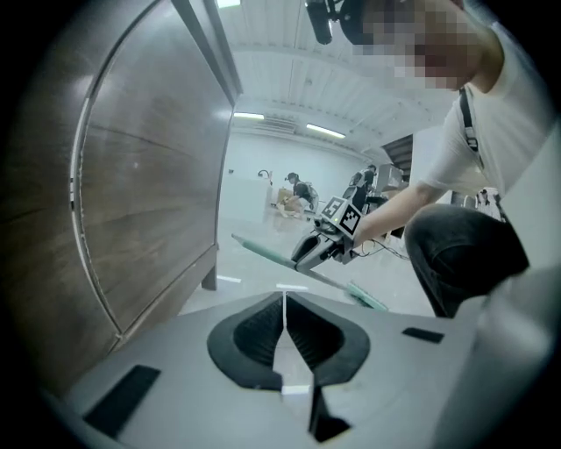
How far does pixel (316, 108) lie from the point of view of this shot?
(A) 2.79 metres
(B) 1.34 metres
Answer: (A) 2.79 metres
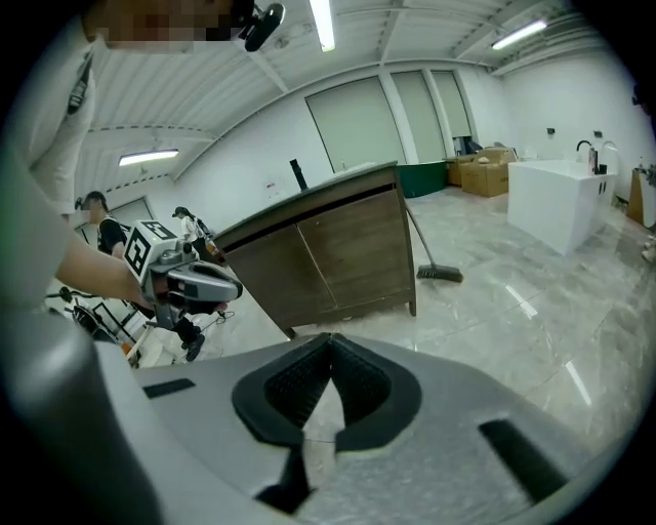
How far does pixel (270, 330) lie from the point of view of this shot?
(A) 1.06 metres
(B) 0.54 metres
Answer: (A) 1.06 metres
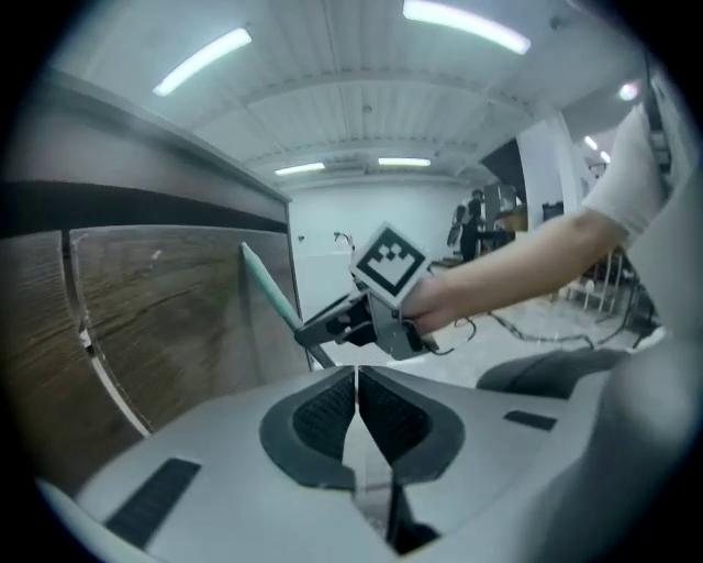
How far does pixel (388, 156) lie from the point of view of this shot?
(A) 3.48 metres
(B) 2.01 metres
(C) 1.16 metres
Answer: (A) 3.48 metres
